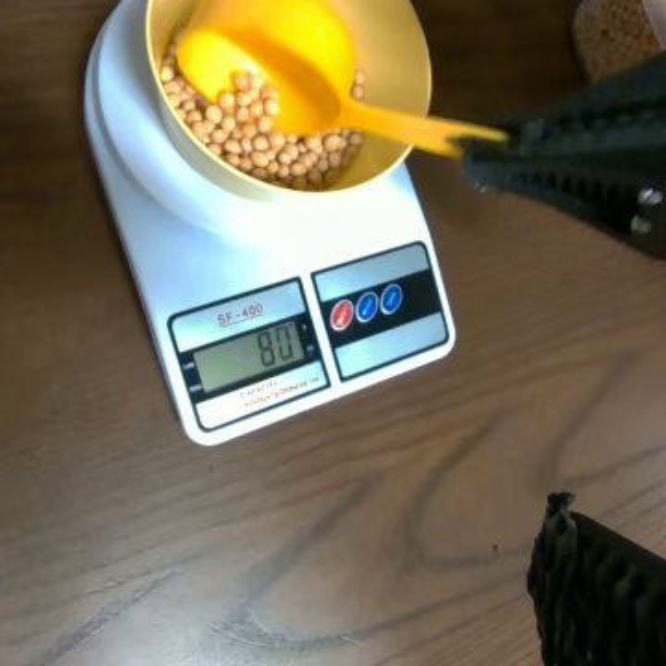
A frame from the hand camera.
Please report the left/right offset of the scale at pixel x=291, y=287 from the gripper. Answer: Just about 0.6 inches right.
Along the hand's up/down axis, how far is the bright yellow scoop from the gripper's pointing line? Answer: Jog 2.7 inches up.
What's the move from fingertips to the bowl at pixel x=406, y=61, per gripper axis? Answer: Looks like 2.6 inches right, 2.5 inches up and 8.5 inches forward.
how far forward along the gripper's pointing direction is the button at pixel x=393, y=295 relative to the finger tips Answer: Close to 8.3 inches.
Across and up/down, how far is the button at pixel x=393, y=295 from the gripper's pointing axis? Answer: The alignment correction needed for the button at pixel x=393, y=295 in the tool frame is 2.7 inches right and 1.7 inches down.
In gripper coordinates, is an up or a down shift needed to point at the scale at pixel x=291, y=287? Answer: In the gripper frame, pointing straight at the scale at pixel x=291, y=287 requires the gripper to move down.
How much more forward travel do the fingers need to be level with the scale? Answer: It's 7.7 inches.
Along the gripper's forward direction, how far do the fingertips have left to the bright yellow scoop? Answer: The bright yellow scoop: 7.3 inches.
